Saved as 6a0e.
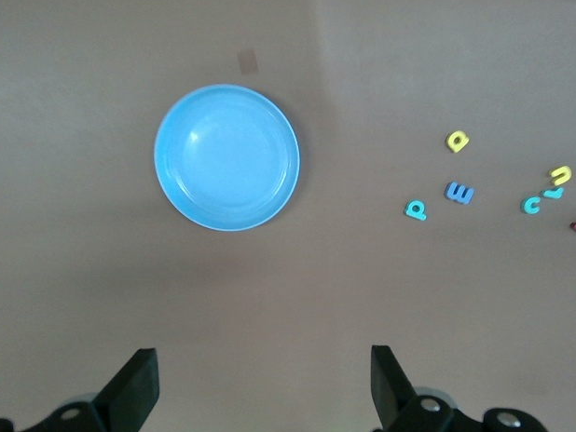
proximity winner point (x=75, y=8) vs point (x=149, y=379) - Point (x=149, y=379)
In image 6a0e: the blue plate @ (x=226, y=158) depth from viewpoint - 51.0 cm
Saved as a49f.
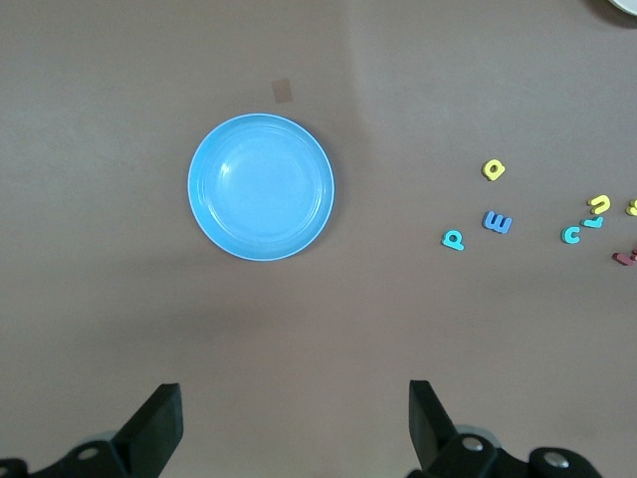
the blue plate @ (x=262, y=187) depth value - 53.8 cm
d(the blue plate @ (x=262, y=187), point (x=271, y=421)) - 36.9 cm
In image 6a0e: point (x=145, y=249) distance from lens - 54.7 cm
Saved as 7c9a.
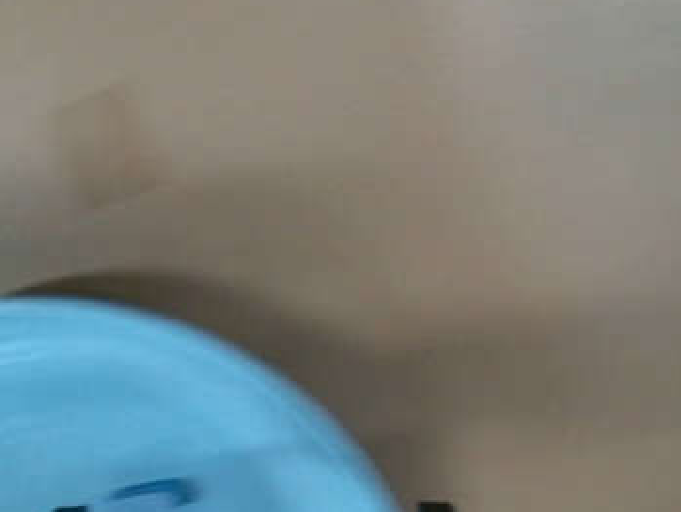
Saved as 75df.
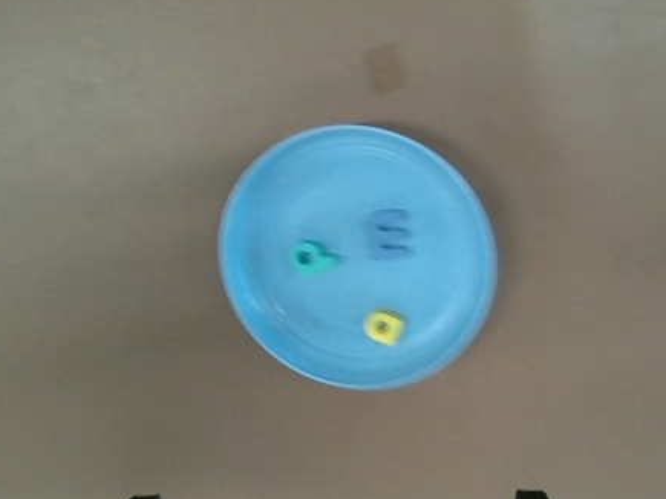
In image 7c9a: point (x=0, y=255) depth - 20.4 cm
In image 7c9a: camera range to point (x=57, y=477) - 21.1 cm
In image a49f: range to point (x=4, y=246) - 55.8 cm
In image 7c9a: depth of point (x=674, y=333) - 21.3 cm
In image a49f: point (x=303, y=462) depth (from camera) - 62.6 cm
